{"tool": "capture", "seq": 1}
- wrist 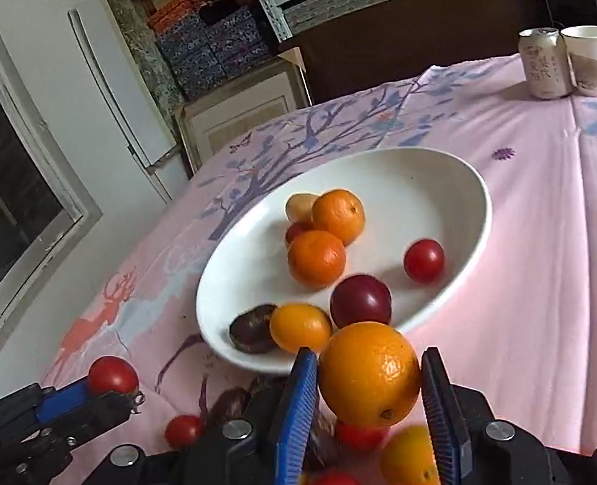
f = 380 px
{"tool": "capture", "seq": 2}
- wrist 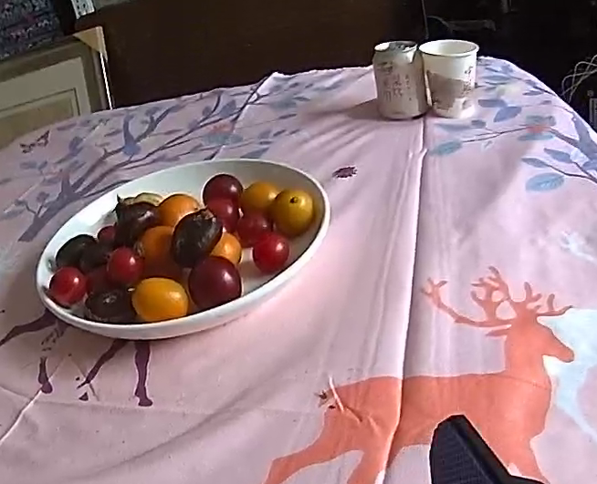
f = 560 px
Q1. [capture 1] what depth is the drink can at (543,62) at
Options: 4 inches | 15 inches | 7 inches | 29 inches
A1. 15 inches

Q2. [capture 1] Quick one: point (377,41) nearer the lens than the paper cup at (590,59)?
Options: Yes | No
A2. No

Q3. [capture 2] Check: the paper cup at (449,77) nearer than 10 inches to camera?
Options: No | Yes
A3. No

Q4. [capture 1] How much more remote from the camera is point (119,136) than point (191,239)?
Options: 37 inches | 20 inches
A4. 37 inches

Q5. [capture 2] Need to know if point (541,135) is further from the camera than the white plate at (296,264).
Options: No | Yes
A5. Yes

